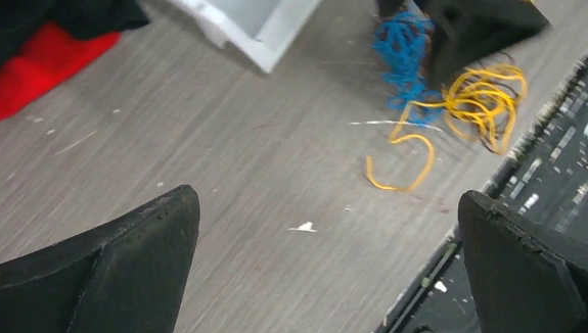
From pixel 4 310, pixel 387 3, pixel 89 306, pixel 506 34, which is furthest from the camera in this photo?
pixel 387 3

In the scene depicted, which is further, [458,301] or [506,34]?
[458,301]

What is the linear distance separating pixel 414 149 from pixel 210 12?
20.1cm

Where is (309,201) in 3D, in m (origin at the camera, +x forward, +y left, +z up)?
(0.378, -0.014, -0.029)

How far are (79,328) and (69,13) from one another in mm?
352

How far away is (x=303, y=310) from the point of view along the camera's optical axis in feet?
1.224

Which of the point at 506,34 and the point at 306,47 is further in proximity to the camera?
the point at 306,47

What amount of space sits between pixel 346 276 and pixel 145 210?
278mm

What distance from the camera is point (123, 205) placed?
381mm

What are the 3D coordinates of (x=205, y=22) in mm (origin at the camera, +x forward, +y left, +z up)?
(323, 64, 105)

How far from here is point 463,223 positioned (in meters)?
0.138

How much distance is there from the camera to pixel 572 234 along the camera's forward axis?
0.368 metres

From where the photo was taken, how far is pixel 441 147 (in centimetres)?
37.8

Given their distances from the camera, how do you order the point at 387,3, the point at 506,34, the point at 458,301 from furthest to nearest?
the point at 458,301
the point at 387,3
the point at 506,34

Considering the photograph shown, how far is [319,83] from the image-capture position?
38.3 centimetres

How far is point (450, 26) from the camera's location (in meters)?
0.191

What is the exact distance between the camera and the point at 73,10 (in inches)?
14.43

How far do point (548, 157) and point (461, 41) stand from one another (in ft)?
0.697

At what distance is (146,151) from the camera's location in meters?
0.383

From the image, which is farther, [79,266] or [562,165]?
[562,165]

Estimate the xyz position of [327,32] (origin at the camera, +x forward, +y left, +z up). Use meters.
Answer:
(0.386, -0.030, 0.120)

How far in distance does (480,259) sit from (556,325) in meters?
0.043
